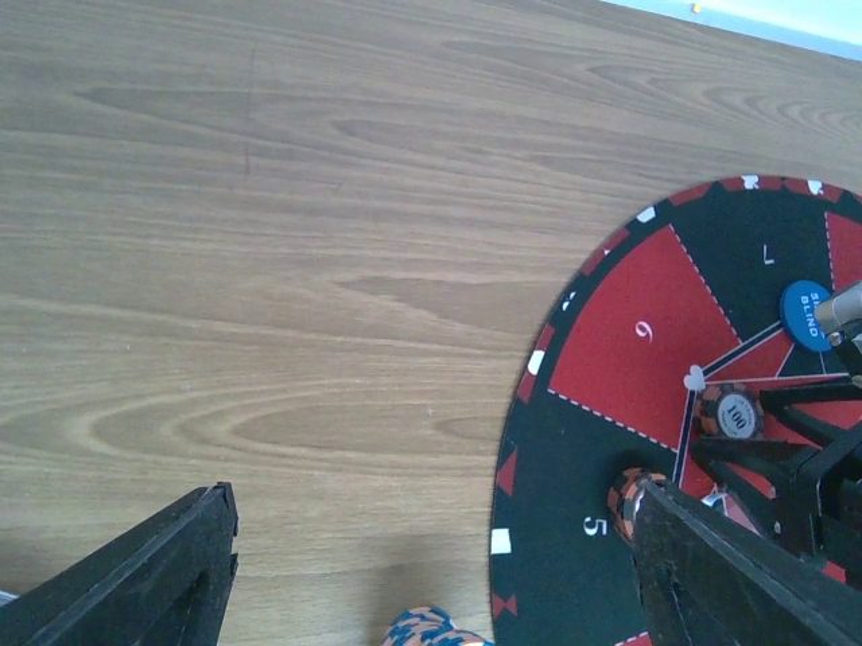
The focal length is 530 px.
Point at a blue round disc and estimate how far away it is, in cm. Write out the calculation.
Position in the image: (800, 299)
Edge pixels: (804, 280), (805, 346)
Apparent span = √((805 - 804)² + (346 - 280)²) = 66 px
Real span ≈ 4.6 cm
Distance = focal length × real span / apparent span = 530 × 4.6 / 66 = 36.9 cm
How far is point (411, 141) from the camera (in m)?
0.301
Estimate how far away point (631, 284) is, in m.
0.318
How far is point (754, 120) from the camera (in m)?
0.381
